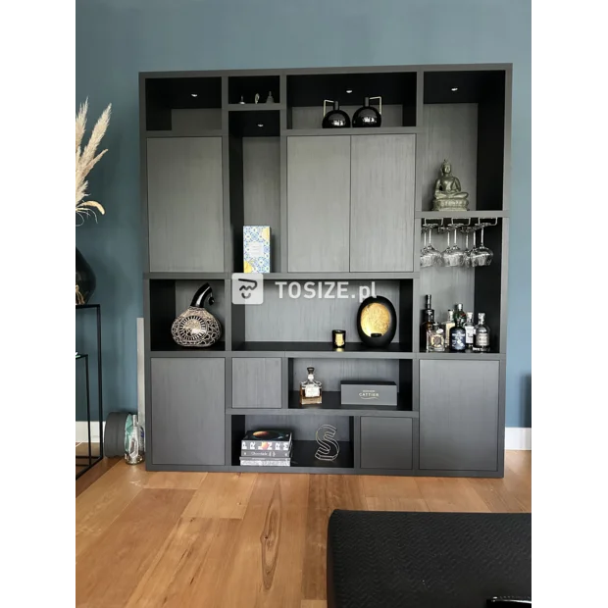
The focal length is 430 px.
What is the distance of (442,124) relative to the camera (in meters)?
2.65

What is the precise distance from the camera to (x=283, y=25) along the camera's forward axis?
2.65 metres

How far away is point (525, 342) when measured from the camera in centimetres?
264

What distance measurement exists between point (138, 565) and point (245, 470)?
854mm

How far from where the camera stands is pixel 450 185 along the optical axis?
95.8 inches

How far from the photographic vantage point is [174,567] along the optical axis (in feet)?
5.20

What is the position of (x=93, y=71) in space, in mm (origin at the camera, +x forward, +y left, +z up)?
(2740, 1351, 1496)

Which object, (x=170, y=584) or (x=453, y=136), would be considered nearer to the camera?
(x=170, y=584)

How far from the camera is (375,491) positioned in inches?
85.0

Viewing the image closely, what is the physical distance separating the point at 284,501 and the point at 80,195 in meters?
1.95

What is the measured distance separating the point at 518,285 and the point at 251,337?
5.67 ft

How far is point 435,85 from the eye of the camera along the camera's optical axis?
2.40 metres

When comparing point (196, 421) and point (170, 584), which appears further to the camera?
point (196, 421)

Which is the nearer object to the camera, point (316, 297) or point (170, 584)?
point (170, 584)

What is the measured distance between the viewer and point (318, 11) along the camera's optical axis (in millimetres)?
2629

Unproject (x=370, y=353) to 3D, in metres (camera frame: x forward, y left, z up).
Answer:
(2.38, -0.37, -0.28)

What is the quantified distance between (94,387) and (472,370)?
2.36 metres

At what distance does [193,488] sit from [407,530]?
4.85 feet

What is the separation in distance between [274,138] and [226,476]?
2046mm

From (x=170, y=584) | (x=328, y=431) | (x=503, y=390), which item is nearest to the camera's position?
(x=170, y=584)

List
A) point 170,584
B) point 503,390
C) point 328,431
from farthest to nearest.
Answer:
1. point 328,431
2. point 503,390
3. point 170,584

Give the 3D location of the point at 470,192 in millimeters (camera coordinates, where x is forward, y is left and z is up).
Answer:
(2678, -1044, 699)

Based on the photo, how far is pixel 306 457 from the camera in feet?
8.22
